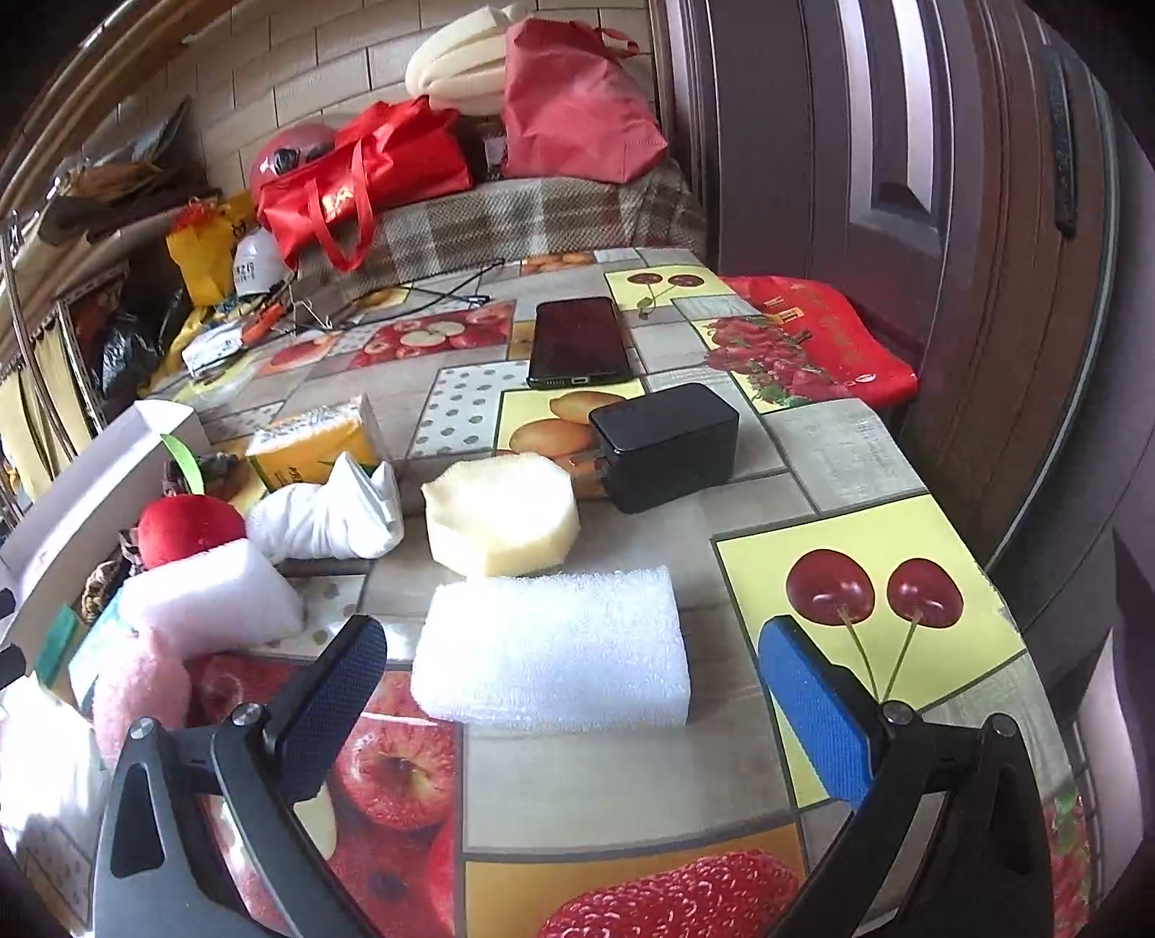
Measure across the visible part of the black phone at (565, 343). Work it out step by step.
Actual size: about 7.3 cm
Edges: (532, 346), (622, 338)
Size in the image = sqrt((622 - 532)^2 + (346 - 338)^2) = 90 px
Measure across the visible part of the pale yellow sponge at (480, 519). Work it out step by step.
Actual size: about 6.2 cm
Edges: (428, 527), (575, 505)
Size in the image = sqrt((575 - 428)^2 + (527 - 505)^2) = 149 px
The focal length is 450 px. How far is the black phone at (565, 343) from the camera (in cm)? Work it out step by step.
Depth = focal length * actual size / size in the image = 450 * 7.3 / 90 = 36.5 cm
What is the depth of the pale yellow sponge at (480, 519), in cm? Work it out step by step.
Depth = focal length * actual size / size in the image = 450 * 6.2 / 149 = 18.7 cm
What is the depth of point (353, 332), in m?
0.464
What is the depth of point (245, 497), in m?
0.247
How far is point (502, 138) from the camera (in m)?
0.671
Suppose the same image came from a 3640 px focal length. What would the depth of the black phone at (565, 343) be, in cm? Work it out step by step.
Depth = focal length * actual size / size in the image = 3640 * 7.3 / 90 = 295.2 cm
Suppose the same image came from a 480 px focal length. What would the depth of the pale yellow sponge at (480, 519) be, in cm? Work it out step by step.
Depth = focal length * actual size / size in the image = 480 * 6.2 / 149 = 20.0 cm
